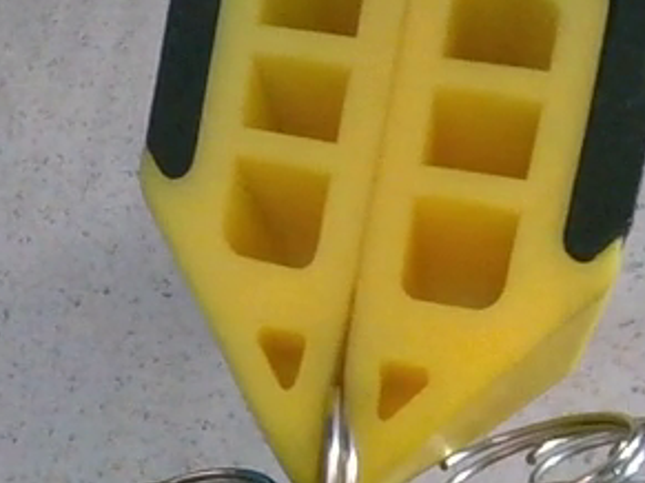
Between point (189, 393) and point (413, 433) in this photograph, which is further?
point (189, 393)

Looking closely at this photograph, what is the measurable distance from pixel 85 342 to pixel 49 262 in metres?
0.061

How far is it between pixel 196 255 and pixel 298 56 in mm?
23

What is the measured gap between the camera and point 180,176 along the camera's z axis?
0.091 meters

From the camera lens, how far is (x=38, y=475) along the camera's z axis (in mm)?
396

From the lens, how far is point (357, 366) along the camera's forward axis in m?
0.086

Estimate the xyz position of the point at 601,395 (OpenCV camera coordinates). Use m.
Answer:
(0.107, 0.059, 0.331)

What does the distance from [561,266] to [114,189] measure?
42.2cm

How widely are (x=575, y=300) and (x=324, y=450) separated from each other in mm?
28

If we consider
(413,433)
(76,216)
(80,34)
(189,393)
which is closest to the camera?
(413,433)

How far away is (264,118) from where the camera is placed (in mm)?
93

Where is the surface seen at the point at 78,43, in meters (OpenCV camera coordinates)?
(-0.159, -0.129, 0.562)

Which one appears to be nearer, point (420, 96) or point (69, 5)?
point (420, 96)

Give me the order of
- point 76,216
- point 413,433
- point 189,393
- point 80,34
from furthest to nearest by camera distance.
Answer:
1. point 80,34
2. point 76,216
3. point 189,393
4. point 413,433

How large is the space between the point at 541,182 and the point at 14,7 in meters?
0.600

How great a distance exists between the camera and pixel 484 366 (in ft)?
0.273

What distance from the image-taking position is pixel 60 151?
510mm

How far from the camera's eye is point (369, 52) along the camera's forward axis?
87 mm

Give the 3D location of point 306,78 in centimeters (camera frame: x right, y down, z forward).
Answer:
(-0.2, -1.7, 9.0)

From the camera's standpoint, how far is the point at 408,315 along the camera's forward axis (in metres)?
0.085

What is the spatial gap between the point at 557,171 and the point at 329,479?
0.037 meters

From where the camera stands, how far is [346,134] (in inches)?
3.43

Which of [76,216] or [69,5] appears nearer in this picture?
[76,216]
